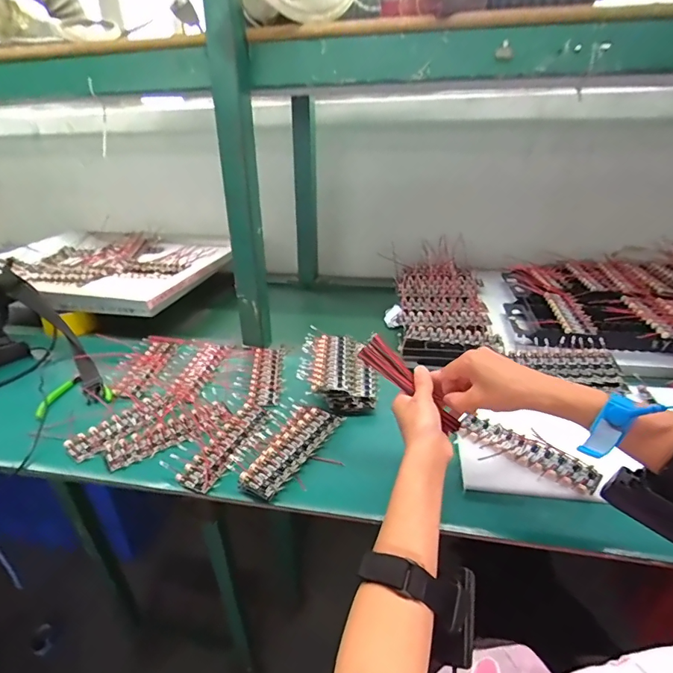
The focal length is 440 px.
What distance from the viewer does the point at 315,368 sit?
0.65 m

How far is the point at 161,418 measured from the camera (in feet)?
1.99

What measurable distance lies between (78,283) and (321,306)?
512 mm

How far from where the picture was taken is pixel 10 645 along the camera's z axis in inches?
40.48

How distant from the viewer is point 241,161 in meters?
0.63

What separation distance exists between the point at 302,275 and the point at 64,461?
0.68 m

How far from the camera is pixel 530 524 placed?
0.46 metres

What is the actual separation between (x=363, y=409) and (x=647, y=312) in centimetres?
52.9

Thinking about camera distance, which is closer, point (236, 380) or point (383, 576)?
point (383, 576)

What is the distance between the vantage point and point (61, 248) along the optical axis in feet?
3.74

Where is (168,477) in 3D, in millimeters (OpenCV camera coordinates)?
(-197, 165, 516)

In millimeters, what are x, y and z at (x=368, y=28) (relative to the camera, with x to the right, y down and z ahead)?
(42, -399, 570)

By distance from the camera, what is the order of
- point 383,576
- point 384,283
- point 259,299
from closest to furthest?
1. point 383,576
2. point 259,299
3. point 384,283

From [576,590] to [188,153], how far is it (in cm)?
127.4

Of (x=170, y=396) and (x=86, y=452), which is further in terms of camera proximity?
(x=170, y=396)

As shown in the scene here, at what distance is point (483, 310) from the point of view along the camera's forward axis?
0.85 metres

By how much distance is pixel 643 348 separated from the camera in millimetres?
717

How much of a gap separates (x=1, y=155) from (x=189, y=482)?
1.24 meters

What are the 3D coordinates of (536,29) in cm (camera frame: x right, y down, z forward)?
(25.3, -38.8, 55.6)

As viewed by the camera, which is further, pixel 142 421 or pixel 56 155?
pixel 56 155

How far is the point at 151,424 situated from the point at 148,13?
1075 millimetres

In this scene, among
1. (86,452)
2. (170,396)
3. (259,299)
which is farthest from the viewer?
(259,299)

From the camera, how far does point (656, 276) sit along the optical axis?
0.92 meters
